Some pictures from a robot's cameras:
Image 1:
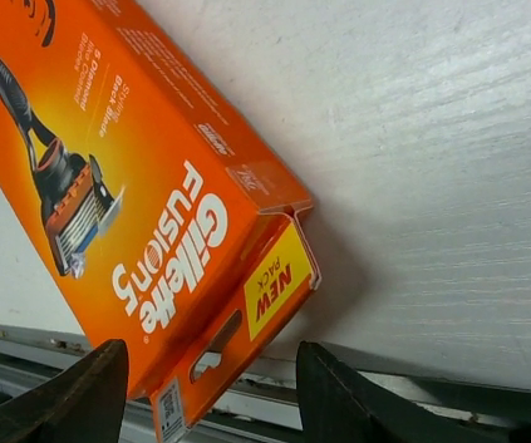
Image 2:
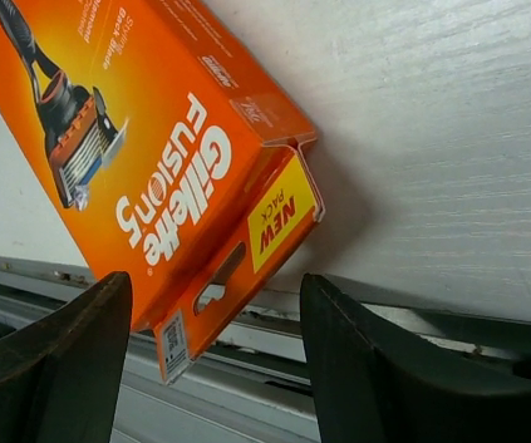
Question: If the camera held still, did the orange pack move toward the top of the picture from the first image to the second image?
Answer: yes

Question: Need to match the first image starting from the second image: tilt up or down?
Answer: up

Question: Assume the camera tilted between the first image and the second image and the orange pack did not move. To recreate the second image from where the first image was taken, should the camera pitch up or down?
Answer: down

